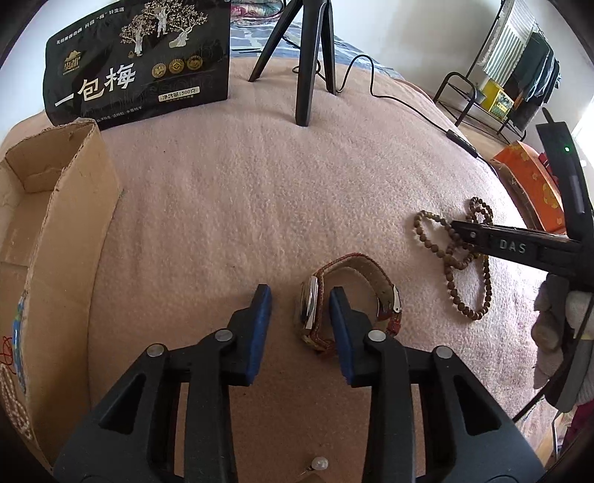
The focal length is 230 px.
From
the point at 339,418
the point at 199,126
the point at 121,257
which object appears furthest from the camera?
the point at 199,126

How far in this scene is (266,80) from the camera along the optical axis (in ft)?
0.888

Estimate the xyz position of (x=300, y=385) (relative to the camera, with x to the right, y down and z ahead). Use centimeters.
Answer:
(0.1, 7.7, 9.9)

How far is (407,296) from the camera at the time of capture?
136mm

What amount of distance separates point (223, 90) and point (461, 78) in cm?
181.1

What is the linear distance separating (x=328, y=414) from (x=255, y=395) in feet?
0.131

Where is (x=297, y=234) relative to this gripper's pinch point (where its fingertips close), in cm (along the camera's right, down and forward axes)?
(0.0, -3.5, 1.4)

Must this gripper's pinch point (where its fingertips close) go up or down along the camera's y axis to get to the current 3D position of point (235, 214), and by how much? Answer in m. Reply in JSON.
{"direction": "up", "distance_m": 0.048}

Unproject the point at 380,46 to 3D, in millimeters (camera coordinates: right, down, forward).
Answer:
(595, -1352, 1156)

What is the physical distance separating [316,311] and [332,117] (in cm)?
22.0

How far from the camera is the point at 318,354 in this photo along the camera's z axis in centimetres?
10.9

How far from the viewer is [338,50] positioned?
0.553m

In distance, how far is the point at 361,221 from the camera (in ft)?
0.526

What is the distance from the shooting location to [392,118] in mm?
275

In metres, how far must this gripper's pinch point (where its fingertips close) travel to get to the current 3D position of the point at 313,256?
0.025

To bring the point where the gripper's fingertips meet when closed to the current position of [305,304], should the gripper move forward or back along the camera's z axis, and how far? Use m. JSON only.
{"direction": "back", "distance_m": 0.023}

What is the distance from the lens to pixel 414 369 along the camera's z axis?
0.061 meters

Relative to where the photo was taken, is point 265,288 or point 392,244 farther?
point 392,244

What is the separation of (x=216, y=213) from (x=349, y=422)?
5.89 inches

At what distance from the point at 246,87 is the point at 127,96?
154 millimetres

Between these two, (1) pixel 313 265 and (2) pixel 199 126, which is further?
(2) pixel 199 126

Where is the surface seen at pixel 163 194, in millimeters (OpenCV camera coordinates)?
(-96, -28, 141)

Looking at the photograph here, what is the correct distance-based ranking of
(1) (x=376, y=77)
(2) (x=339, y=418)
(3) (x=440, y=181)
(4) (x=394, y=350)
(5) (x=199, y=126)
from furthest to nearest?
(1) (x=376, y=77), (3) (x=440, y=181), (5) (x=199, y=126), (2) (x=339, y=418), (4) (x=394, y=350)

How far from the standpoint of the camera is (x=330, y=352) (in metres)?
0.108

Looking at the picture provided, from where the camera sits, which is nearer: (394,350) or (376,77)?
(394,350)

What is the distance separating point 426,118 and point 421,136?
87mm

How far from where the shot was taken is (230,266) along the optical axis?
0.412 ft
